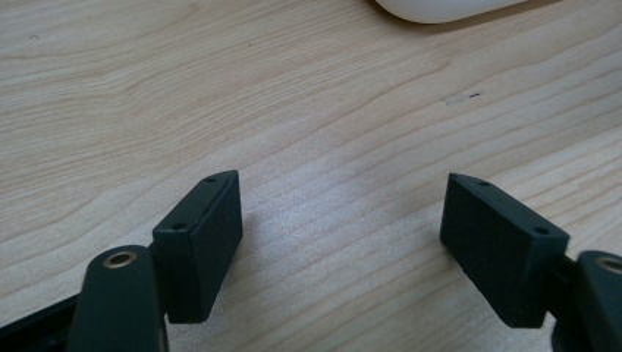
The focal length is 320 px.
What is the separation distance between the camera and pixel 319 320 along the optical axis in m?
0.10

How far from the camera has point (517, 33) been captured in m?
0.16

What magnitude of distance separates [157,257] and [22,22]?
171 millimetres

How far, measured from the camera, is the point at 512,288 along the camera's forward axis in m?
0.07

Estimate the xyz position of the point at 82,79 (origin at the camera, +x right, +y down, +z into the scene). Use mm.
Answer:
(-101, -43, 139)

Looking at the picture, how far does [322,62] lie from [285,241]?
0.281 ft

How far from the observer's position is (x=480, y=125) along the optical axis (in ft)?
0.43

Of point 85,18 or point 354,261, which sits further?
point 85,18

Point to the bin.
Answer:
[442,8]

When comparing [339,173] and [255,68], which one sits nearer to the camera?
[339,173]

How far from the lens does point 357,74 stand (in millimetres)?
143

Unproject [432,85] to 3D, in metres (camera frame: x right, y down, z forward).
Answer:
(0.053, -0.040, 0.141)

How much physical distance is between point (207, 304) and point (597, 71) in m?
0.19

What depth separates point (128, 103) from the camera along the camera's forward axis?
0.437ft

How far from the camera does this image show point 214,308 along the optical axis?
3.79 inches

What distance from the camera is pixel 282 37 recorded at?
6.07 inches

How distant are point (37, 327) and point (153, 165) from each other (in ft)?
0.23

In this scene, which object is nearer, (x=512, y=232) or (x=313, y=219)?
(x=512, y=232)
